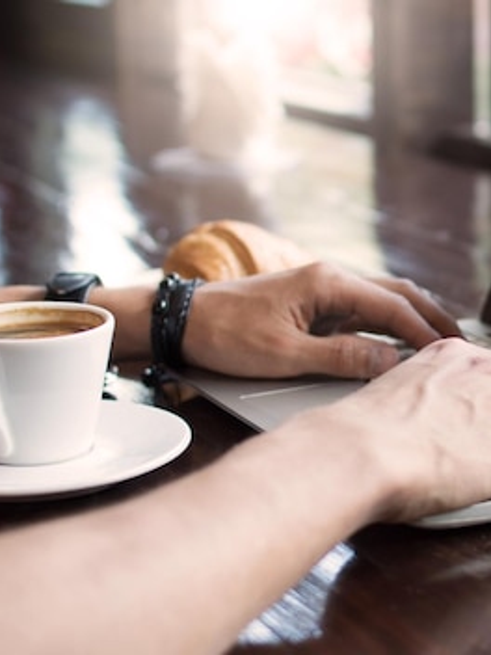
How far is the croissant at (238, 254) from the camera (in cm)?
109.9
